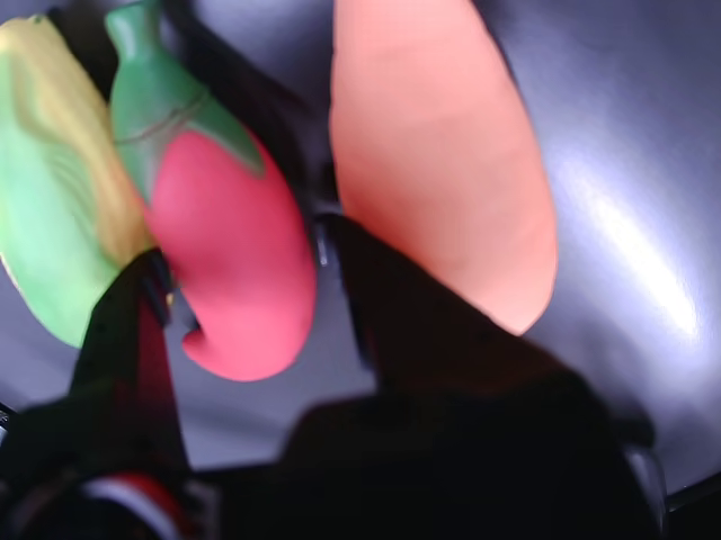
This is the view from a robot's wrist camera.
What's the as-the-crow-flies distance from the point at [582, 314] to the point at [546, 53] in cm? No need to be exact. 9 cm
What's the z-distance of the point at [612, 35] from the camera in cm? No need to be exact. 8 cm
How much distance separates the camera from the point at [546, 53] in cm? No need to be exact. 9 cm
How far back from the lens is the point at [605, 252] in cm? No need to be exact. 13 cm
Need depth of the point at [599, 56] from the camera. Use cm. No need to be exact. 9 cm
